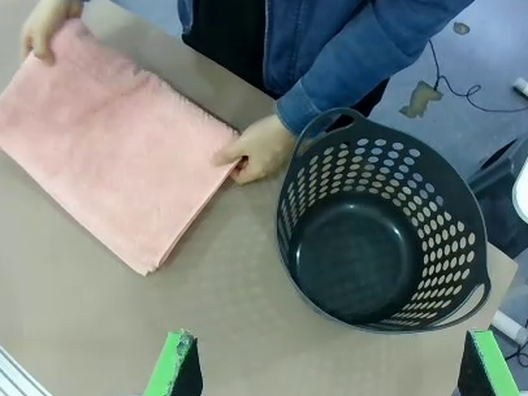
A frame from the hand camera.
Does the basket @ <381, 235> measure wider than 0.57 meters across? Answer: no
